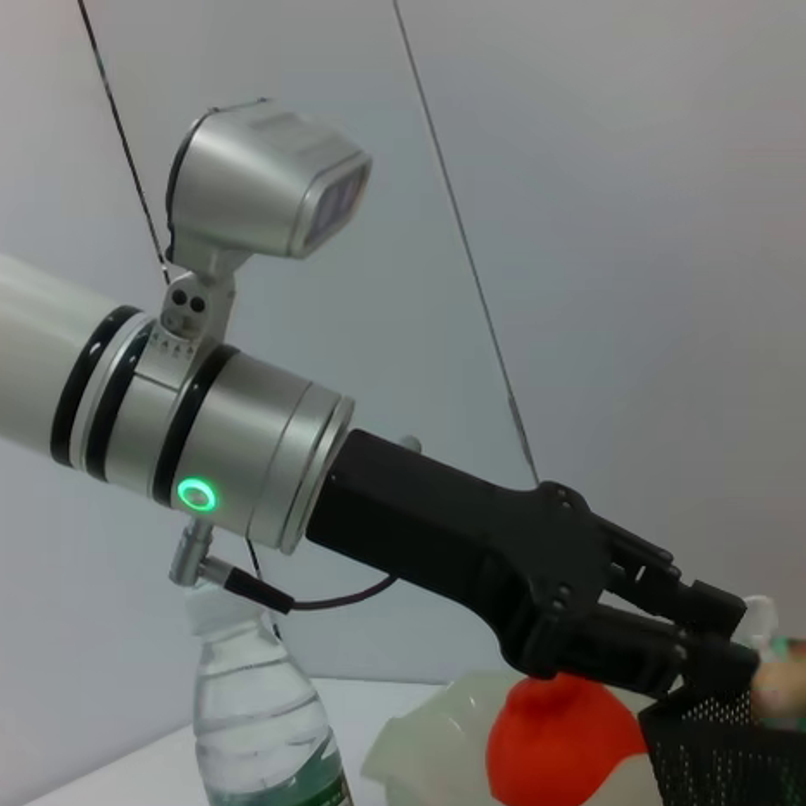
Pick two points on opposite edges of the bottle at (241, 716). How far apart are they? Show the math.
Real size: about 5.4 cm
Endpoints: (196, 729), (317, 696)
Apparent size = sqrt((317 - 196)^2 + (729 - 696)^2) = 125 px
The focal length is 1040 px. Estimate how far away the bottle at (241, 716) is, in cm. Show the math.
Distance = focal length * real size / apparent size = 1040 * 5.4 / 125 = 44.9 cm
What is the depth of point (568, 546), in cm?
36.3
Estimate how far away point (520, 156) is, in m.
0.649
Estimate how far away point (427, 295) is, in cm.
74.5
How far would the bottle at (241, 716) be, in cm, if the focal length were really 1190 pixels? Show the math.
Distance = focal length * real size / apparent size = 1190 * 5.4 / 125 = 51.4 cm
